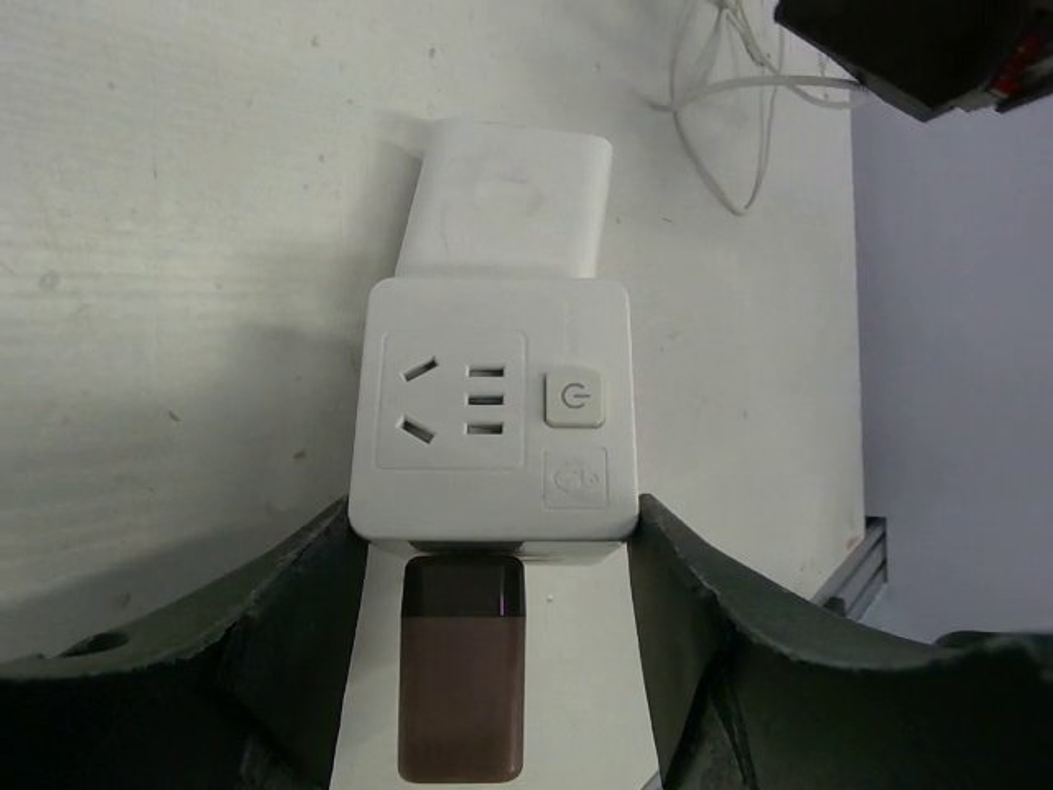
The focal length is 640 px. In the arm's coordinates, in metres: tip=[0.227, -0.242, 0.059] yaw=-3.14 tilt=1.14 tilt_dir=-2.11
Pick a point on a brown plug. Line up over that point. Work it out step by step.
Brown plug: pixel (464, 667)
Where the gripper would land: (501, 506)
Offset right in the picture ≈ -0.019 m
Offset up in the picture ≈ -0.030 m
Picture right, in the arm's axes = (cos(yaw), sin(yaw)) = (cos(-3.14), sin(-3.14)) = (-1.000, -0.002)
Picture up, in the arm's axes = (-sin(yaw), cos(yaw)) = (0.002, -1.000)
Move = offset right * picture right + offset up * picture up = -0.019 * (-1.000, -0.002) + (-0.030) * (0.002, -1.000) = (0.019, 0.030) m
New position = tip + move = (0.227, -0.242) + (0.019, 0.030) = (0.246, -0.212) m
Length of the move = sqrt(0.019^2 + 0.030^2) = 0.036 m
Lined up already (within 0.02 m)? 0.036 >= 0.02, so no
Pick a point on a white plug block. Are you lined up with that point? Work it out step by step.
White plug block: pixel (507, 201)
Where the gripper would land: (501, 506)
Offset right in the picture ≈ 0.016 m
Offset up in the picture ≈ 0.079 m
Picture right, in the arm's axes = (cos(yaw), sin(yaw)) = (cos(-3.14), sin(-3.14)) = (-1.000, -0.002)
Picture up, in the arm's axes = (-sin(yaw), cos(yaw)) = (0.002, -1.000)
Move = offset right * picture right + offset up * picture up = 0.016 * (-1.000, -0.002) + 0.079 * (0.002, -1.000) = (-0.016, -0.079) m
New position = tip + move = (0.227, -0.242) + (-0.016, -0.079) = (0.211, -0.321) m
Length of the move = sqrt((-0.016)^2 + (-0.079)^2) = 0.081 m
Lined up (within 0.02 m)? 0.081 >= 0.02, so no
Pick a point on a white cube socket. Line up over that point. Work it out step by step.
White cube socket: pixel (494, 407)
Where the gripper would land: (501, 506)
Offset right in the picture ≈ -0.012 m
Offset up in the picture ≈ 0.022 m
Picture right, in the arm's axes = (cos(yaw), sin(yaw)) = (cos(-3.14), sin(-3.14)) = (-1.000, -0.002)
Picture up, in the arm's axes = (-sin(yaw), cos(yaw)) = (0.002, -1.000)
Move = offset right * picture right + offset up * picture up = -0.012 * (-1.000, -0.002) + 0.022 * (0.002, -1.000) = (0.012, -0.022) m
New position = tip + move = (0.227, -0.242) + (0.012, -0.022) = (0.239, -0.264) m
Length of the move = sqrt(0.012^2 + (-0.022)^2) = 0.025 m
Lined up already (within 0.02 m)? 0.025 >= 0.02, so no
